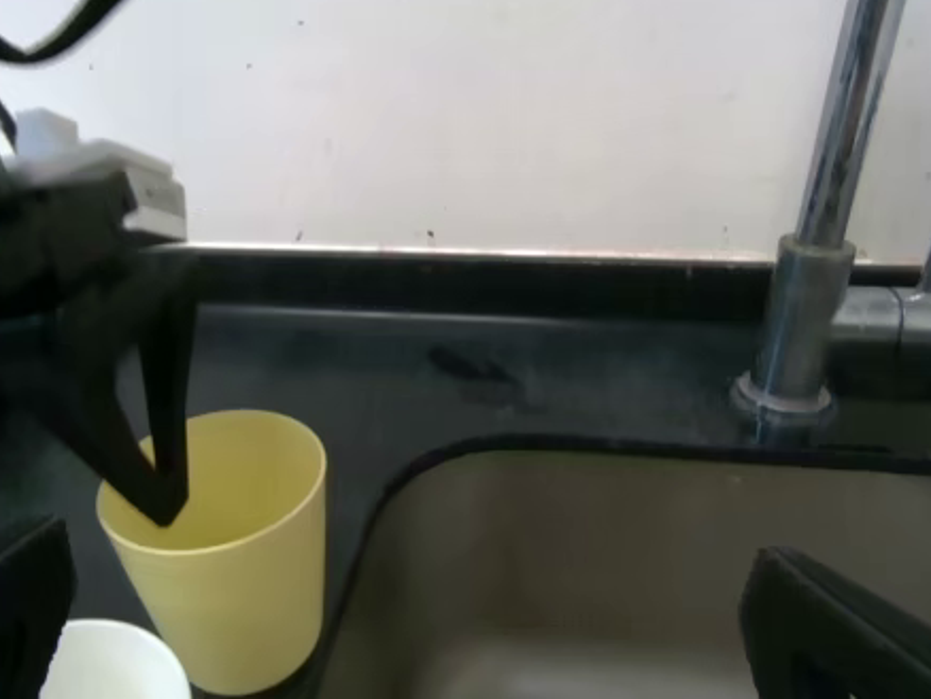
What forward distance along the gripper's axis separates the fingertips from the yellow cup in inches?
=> About 3.3 inches.
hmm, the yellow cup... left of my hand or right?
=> Confirmed: left.
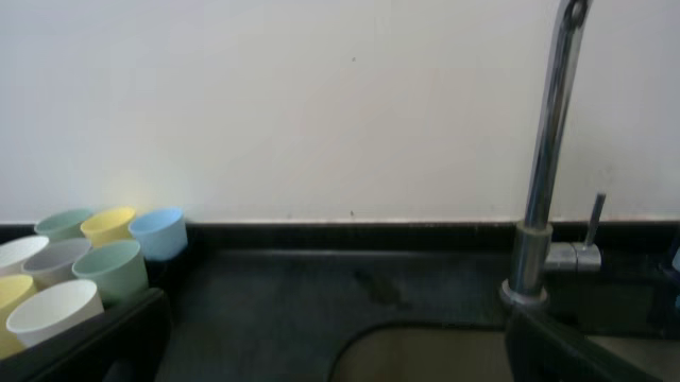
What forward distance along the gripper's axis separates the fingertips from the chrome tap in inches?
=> About 9.5 inches.
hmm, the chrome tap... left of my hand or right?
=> Confirmed: right.
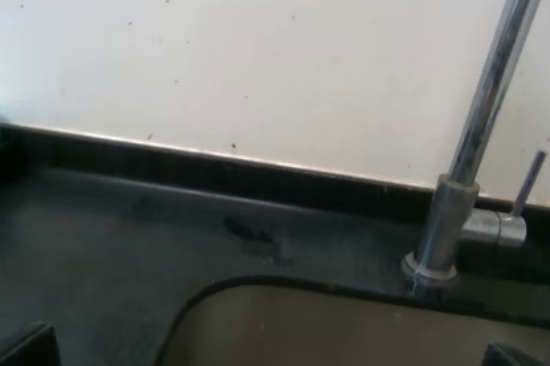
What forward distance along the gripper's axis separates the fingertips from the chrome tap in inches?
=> About 10.8 inches.
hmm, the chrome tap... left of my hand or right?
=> Confirmed: right.
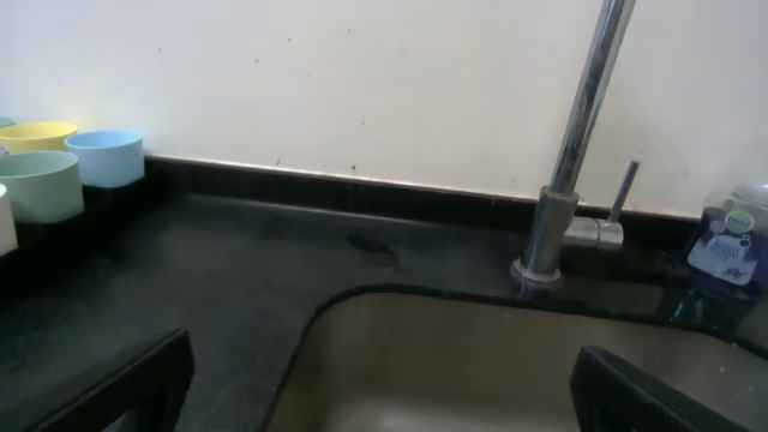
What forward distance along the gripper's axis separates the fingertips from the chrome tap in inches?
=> About 10.8 inches.
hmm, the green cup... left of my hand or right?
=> Confirmed: left.
